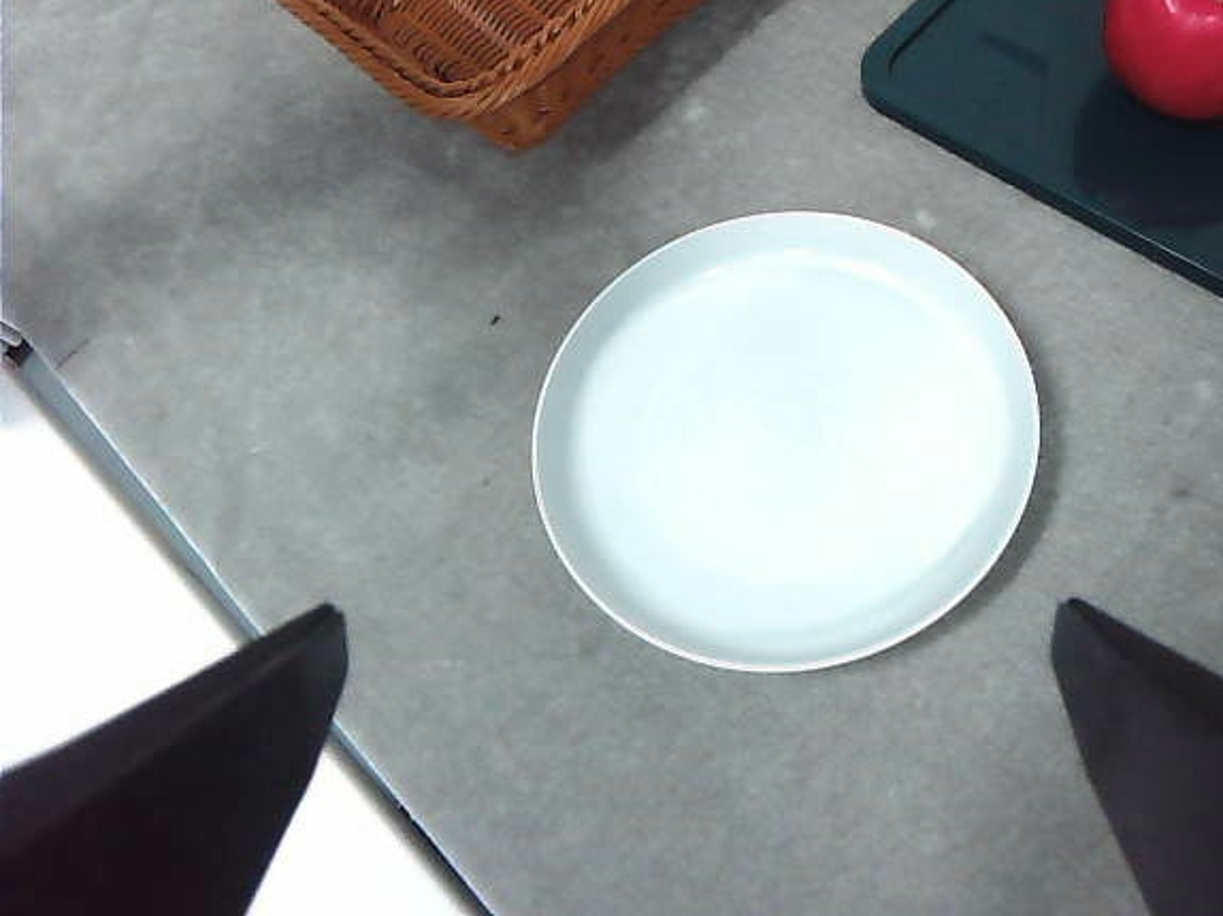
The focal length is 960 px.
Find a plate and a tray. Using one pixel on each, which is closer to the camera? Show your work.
Plate: at (787, 437), depth ≈ 36.4 cm
Tray: at (1023, 86), depth ≈ 41.6 cm
Compare the depths: 36.4 < 41.6
Closer to the camera: plate
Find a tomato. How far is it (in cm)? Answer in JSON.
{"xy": [1219, 11], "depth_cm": 34.1}
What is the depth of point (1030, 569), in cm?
32.8
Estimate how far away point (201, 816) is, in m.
0.09
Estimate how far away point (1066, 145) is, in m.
0.40
